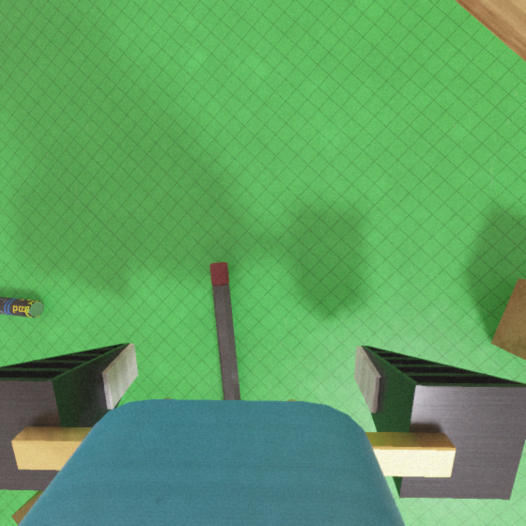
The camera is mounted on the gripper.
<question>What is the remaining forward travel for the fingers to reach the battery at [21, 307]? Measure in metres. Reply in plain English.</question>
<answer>Moving straight along its axis, the tool tip reaches the level of the battery at [21, 307] after 0.039 metres.</answer>
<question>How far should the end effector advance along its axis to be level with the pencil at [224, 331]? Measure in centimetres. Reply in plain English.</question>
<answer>The fingertips would come level with the pencil at [224, 331] after a forward move of 2.6 centimetres.</answer>
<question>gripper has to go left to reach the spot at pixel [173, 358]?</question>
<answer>yes</answer>
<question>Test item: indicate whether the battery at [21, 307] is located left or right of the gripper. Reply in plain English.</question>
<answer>Relative to my fingers, the battery at [21, 307] is on my left.</answer>
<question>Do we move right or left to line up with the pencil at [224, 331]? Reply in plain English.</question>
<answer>The side of the gripper that the pencil at [224, 331] is on is the left.</answer>
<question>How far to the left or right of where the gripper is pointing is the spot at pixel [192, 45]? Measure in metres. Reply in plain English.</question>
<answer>The horizontal offset in the image from the tool tip to the spot at pixel [192, 45] is 0.033 metres left.</answer>
